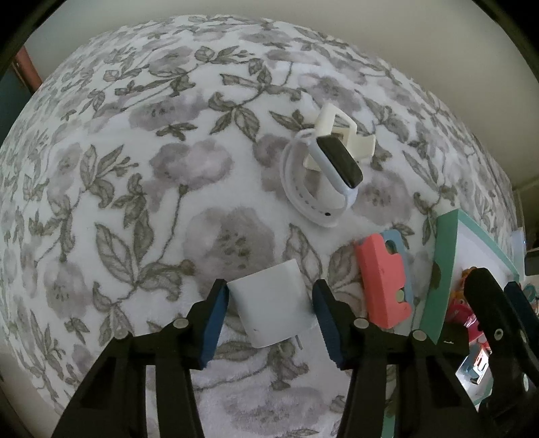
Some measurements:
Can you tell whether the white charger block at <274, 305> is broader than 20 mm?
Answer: Yes
